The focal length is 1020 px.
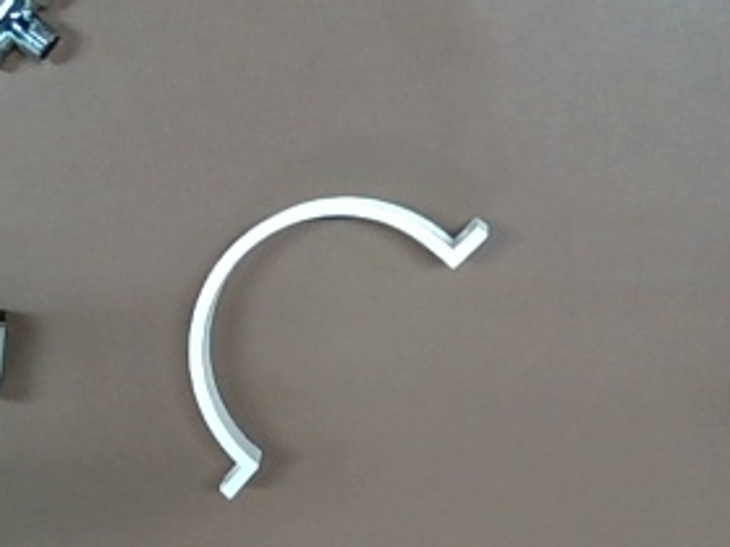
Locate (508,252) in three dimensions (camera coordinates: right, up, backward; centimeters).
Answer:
(7.6, 1.1, -53.9)

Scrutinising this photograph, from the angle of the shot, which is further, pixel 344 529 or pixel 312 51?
pixel 344 529

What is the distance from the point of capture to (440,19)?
521 millimetres

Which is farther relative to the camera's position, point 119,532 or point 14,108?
point 119,532

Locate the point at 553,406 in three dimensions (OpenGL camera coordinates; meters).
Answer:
(0.102, -0.073, -0.551)

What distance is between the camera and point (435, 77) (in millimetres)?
525

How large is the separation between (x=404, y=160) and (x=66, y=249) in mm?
185

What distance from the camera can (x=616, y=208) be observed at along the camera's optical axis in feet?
1.755

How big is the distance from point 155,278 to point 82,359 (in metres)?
0.061

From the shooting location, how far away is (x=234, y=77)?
52.6 cm

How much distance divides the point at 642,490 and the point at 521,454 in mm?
70

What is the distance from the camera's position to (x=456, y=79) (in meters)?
0.525

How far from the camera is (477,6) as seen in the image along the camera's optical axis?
0.520 m

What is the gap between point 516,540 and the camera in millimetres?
563

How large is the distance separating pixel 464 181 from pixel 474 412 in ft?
0.411

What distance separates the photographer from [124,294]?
1.783 feet

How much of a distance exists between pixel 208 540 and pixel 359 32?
28.8 centimetres

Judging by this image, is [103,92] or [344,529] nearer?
[103,92]

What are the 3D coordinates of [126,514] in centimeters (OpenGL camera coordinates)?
(-13.2, -13.4, -56.2)

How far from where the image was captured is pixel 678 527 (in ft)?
1.842

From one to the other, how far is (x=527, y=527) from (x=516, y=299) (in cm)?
12.9
